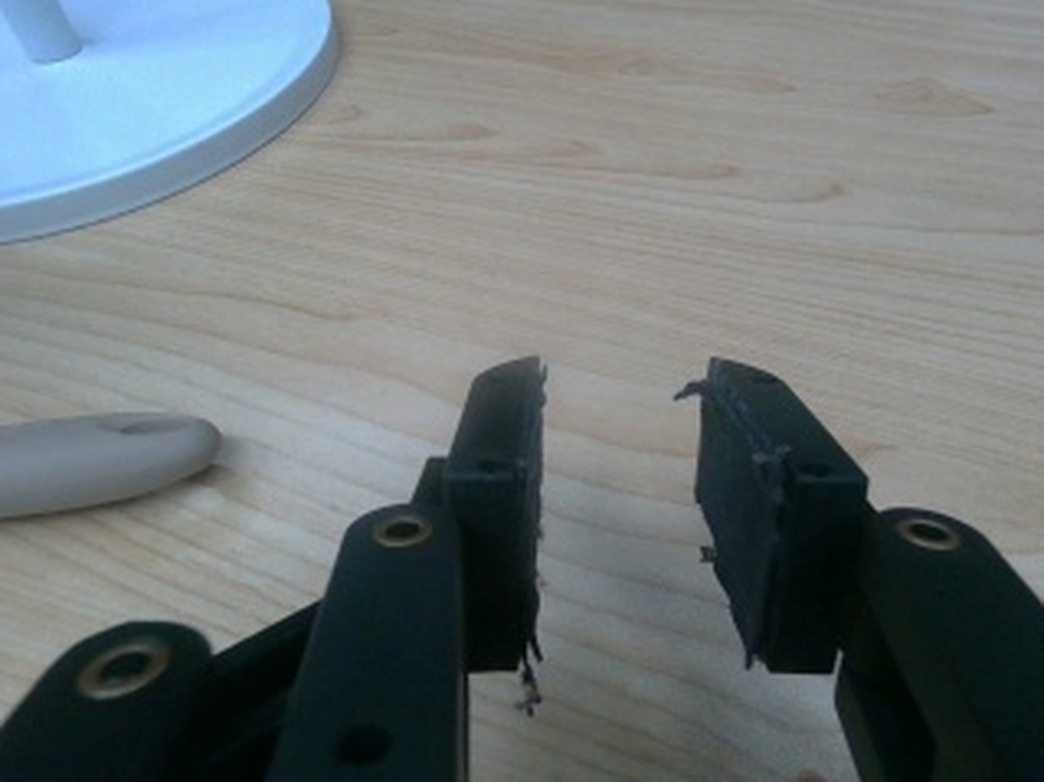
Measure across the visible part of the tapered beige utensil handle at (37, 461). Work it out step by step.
True span ≈ 1.9 cm
Endpoints: (33, 422), (44, 513)
Apparent span = √((44 - 33)² + (513 - 422)²) = 92 px
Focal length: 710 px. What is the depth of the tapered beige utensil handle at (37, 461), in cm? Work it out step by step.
Depth = focal length × true span / apparent span = 710 × 1.9 / 92 = 14.7 cm
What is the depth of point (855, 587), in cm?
7.5
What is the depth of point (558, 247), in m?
0.205
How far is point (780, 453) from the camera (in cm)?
8.0
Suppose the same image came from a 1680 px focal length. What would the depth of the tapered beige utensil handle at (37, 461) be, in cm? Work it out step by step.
Depth = focal length × true span / apparent span = 1680 × 1.9 / 92 = 34.7 cm
